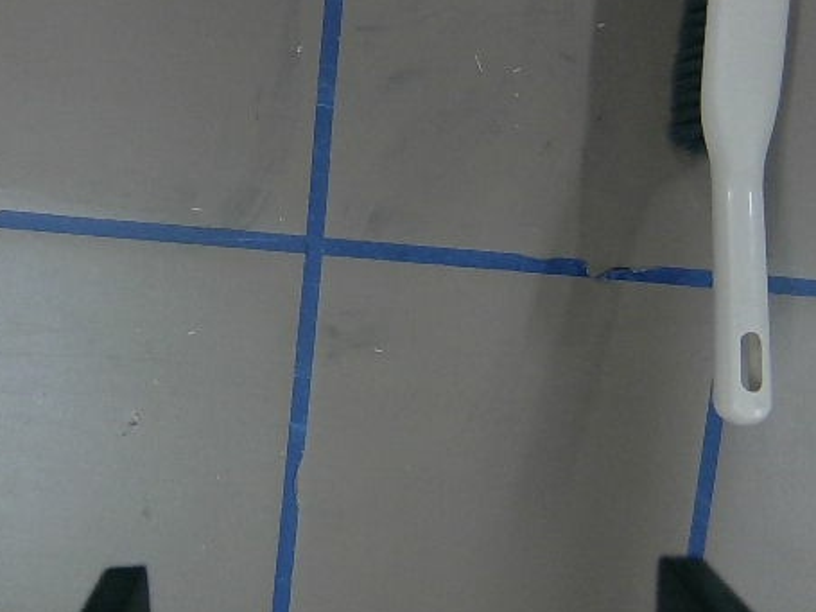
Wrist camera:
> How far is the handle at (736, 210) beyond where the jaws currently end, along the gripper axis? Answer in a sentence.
The fingertips would draw even with the handle at (736, 210) after a forward move of 25.0 cm.
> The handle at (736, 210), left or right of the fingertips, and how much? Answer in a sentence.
The sideways correction needed to align the end effector with the handle at (736, 210) is 17.8 cm right.
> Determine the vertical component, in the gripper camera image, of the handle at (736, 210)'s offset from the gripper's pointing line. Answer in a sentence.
Relative to where the jaws point in the wrist view, the handle at (736, 210) is 6.6 cm up.
